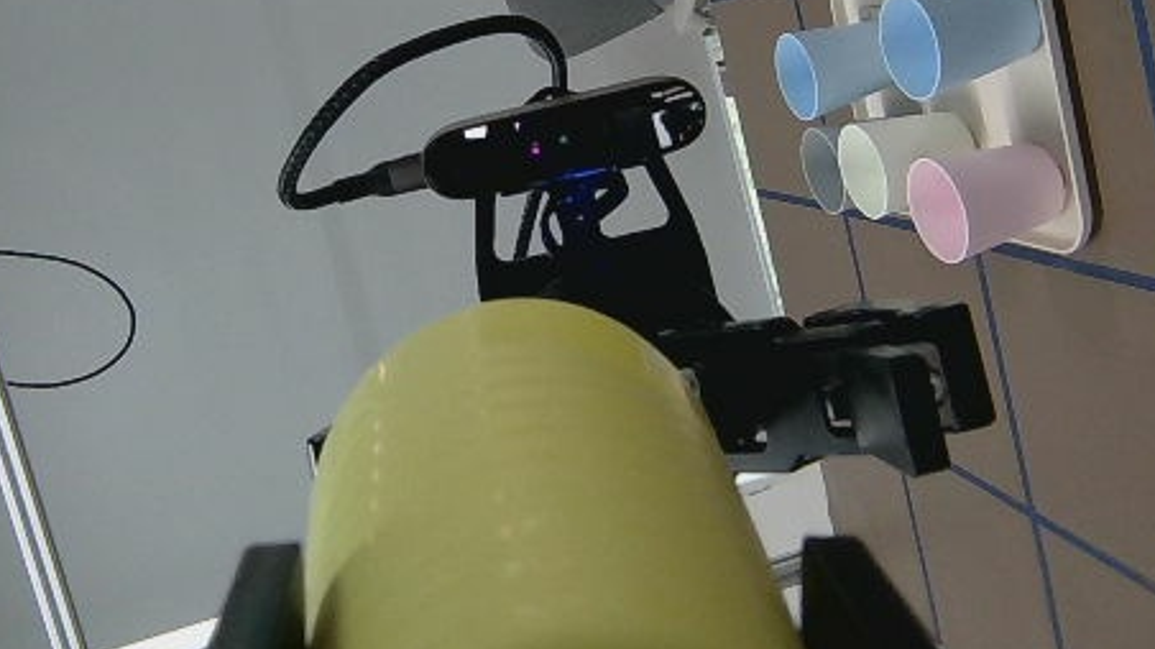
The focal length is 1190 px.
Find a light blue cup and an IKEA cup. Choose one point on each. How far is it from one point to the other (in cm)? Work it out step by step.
Light blue cup: at (831, 67), depth ≈ 97.8 cm
IKEA cup: at (877, 149), depth ≈ 91.7 cm
Difference across the image ≈ 7.0 cm
Depth difference = 97.8 - 91.7 = 6.1 cm
Straight-line distance = √(difference across the image² + depth difference²) = √(7.0² + 6.1²) = 9.3 cm
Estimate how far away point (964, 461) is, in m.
1.085
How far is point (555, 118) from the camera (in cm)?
37.5
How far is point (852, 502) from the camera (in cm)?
139.4
